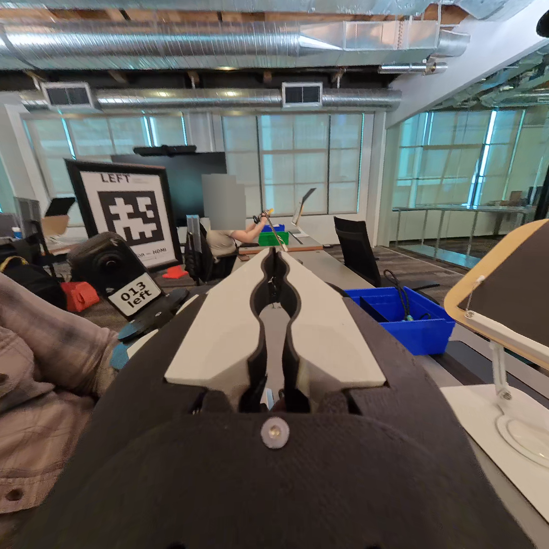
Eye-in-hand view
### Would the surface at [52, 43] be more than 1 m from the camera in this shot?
yes

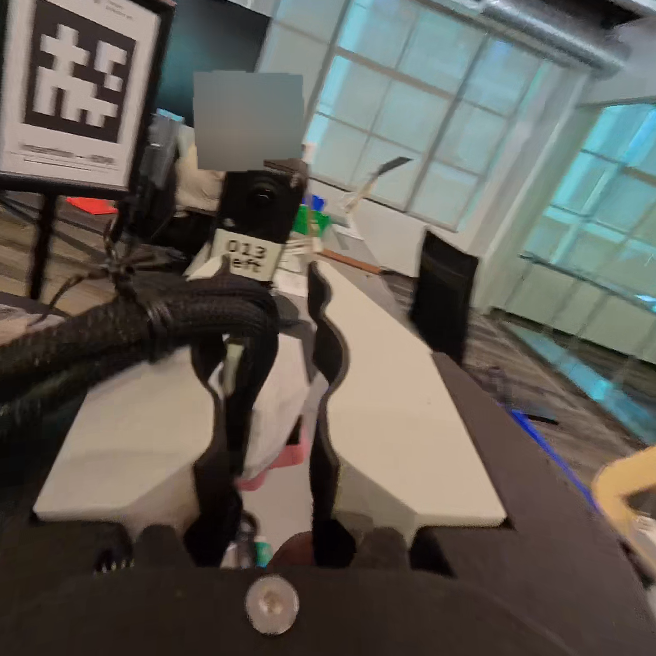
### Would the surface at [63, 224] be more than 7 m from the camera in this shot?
no

